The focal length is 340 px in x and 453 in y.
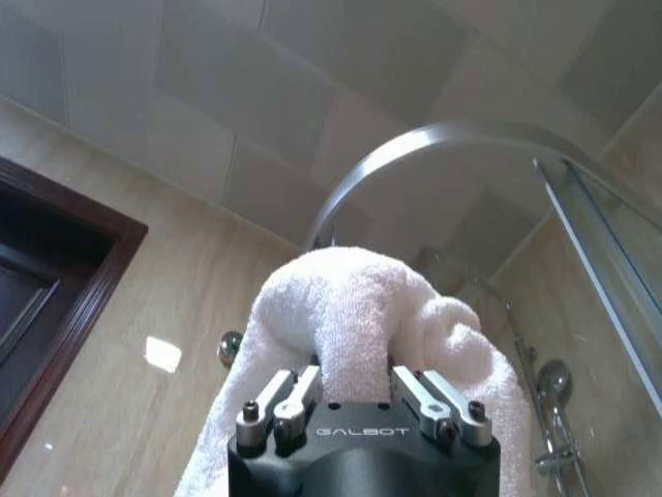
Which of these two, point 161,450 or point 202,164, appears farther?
point 202,164

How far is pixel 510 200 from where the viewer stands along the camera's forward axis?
1.275 metres

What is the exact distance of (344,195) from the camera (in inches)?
35.70

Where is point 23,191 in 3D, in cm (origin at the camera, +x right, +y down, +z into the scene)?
(-103.6, -15.3, 111.8)

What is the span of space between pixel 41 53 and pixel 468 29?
1.504m

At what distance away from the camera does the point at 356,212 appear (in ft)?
4.510

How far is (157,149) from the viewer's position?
1381 mm

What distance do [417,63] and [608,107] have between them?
62.7 cm

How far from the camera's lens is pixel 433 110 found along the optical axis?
1.164m

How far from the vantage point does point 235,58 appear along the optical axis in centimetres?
117.6

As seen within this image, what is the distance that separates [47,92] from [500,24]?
5.416 feet

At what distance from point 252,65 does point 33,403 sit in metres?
0.969

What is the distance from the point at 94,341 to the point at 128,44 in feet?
2.554

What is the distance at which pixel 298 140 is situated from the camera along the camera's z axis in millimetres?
1288

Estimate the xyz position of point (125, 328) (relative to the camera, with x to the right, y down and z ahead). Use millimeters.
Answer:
(-651, 178, 1045)

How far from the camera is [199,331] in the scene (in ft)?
3.722

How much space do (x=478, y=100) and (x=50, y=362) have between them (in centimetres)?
141.3

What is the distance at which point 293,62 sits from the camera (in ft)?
3.784

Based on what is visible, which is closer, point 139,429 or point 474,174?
point 139,429

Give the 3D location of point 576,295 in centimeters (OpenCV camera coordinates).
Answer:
(82.5, 11.0, 114.0)
